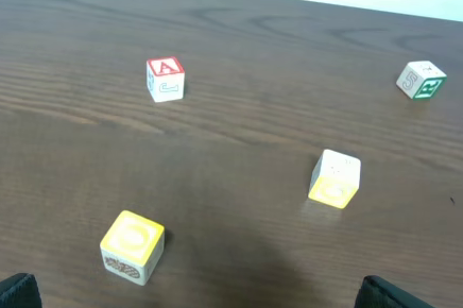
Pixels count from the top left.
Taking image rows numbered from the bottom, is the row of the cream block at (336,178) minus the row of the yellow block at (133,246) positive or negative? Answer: positive
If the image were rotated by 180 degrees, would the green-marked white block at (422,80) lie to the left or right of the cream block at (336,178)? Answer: left
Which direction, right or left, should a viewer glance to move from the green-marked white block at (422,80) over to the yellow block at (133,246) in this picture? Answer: left
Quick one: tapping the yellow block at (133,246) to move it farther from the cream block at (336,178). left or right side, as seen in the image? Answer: right
